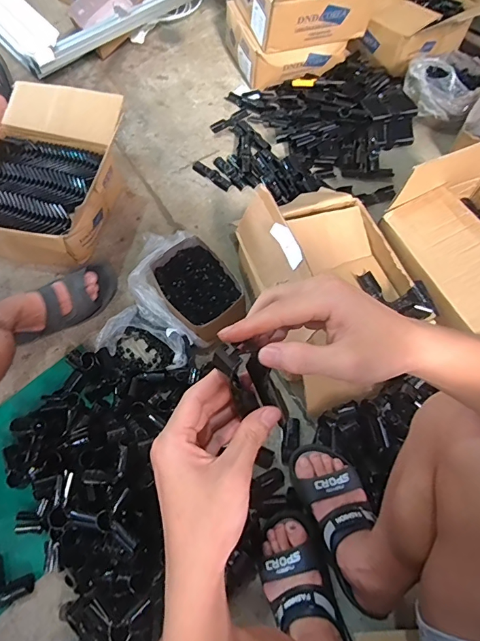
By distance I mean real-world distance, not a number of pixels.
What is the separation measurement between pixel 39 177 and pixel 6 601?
0.863m

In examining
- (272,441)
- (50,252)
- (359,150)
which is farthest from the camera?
(359,150)

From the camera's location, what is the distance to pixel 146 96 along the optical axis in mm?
1218

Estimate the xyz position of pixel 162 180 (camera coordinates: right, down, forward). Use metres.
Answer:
(-0.215, -0.383, 1.088)

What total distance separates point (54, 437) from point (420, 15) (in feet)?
4.880

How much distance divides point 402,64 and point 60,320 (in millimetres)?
1166

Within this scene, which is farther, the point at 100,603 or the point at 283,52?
the point at 283,52

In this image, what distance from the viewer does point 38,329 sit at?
2.714ft

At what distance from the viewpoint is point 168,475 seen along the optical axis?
0.303 metres

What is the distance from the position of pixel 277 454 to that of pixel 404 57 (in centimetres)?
112.6

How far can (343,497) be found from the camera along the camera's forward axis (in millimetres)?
727

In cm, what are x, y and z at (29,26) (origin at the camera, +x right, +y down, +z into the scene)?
(-58.0, -81.1, 103.5)

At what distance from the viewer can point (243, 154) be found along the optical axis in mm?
1110

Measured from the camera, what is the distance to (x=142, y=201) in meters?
1.055

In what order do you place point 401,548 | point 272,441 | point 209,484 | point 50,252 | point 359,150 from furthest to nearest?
point 359,150 → point 50,252 → point 272,441 → point 401,548 → point 209,484

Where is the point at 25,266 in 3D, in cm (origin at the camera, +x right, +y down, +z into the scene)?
(-53.7, -13.6, 97.9)

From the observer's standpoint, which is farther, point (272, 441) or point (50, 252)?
point (50, 252)

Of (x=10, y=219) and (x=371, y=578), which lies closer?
(x=371, y=578)

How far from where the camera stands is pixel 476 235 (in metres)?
0.829

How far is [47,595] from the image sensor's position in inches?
27.89

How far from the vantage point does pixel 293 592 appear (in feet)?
2.258

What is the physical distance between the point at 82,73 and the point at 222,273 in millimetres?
904

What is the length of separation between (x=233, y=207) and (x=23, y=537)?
33.32 inches
